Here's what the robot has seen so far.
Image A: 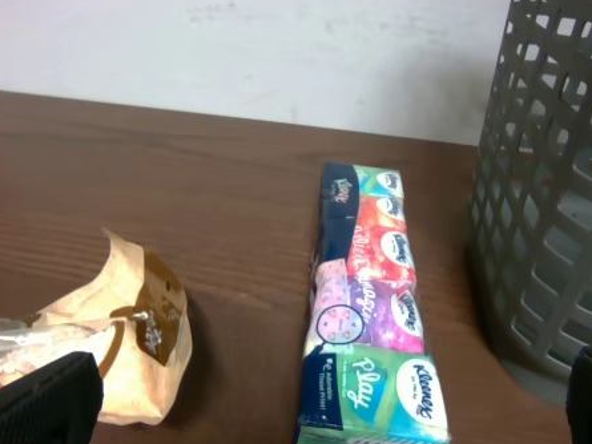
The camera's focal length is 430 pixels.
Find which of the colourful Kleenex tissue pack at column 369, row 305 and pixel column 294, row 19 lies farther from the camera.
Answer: pixel column 294, row 19
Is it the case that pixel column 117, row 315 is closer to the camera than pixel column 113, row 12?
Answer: yes
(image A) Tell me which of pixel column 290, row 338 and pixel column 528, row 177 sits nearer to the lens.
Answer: pixel column 528, row 177
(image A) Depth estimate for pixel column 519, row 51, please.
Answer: 0.288 meters
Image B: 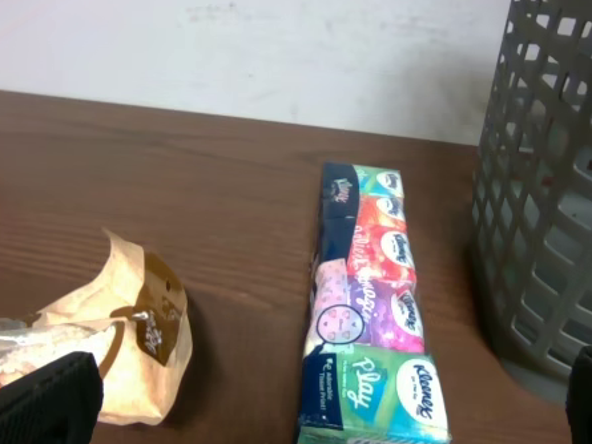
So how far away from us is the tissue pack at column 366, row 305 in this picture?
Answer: 0.252 meters
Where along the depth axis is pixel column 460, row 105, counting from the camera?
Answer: 0.580 meters
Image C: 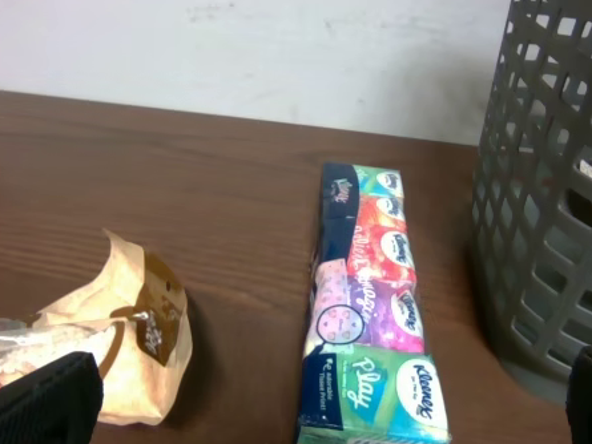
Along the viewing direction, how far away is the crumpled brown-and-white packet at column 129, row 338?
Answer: 0.237 meters
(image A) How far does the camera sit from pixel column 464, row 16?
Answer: 0.520 meters
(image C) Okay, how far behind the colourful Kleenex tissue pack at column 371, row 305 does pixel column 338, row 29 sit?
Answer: 0.294 meters
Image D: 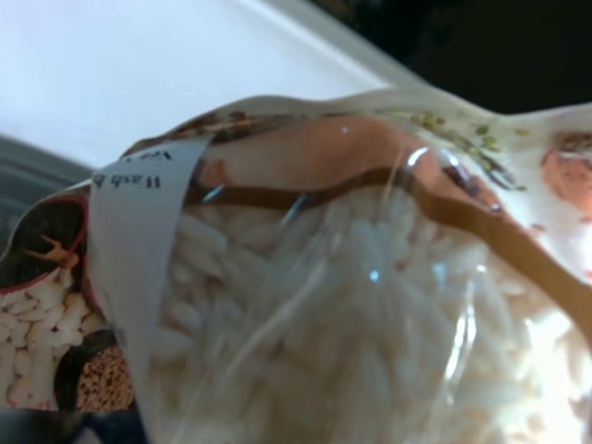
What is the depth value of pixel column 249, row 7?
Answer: 0.371 meters
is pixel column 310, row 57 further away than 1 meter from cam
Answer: no
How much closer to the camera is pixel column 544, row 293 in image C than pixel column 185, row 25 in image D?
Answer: 0.139 meters
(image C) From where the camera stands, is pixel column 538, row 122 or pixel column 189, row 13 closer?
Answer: pixel column 538, row 122
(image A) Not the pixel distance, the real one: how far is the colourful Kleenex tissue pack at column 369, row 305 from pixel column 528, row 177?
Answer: 0.119 meters
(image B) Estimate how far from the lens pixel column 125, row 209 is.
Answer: 0.419 meters
